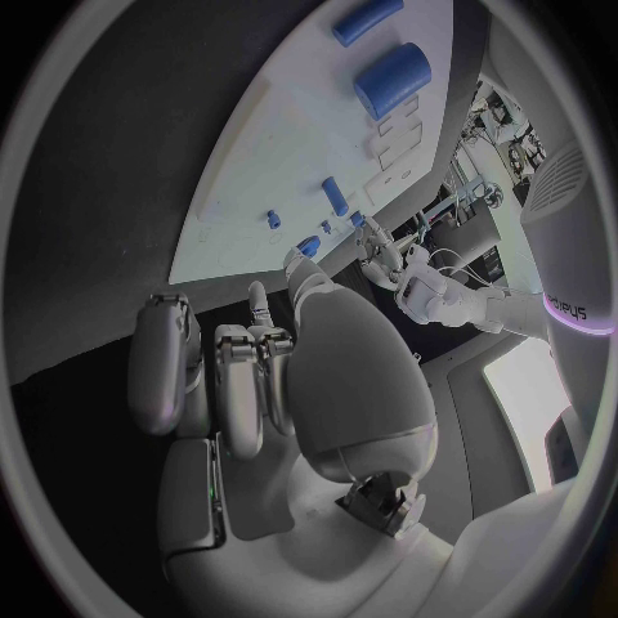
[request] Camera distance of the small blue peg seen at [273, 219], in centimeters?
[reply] 17.3
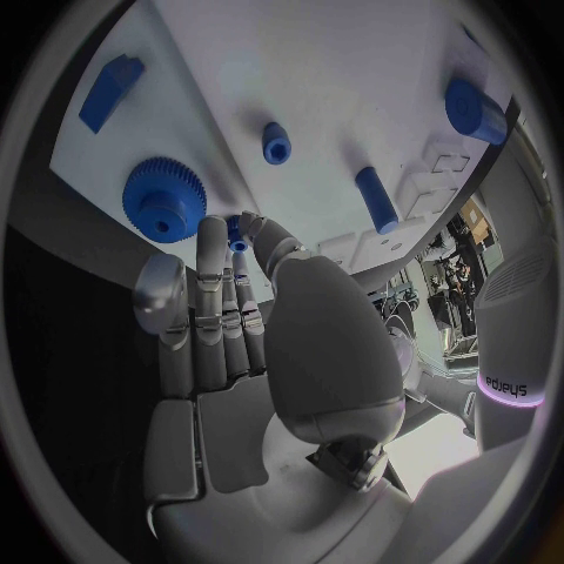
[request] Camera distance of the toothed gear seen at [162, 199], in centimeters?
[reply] 7.6
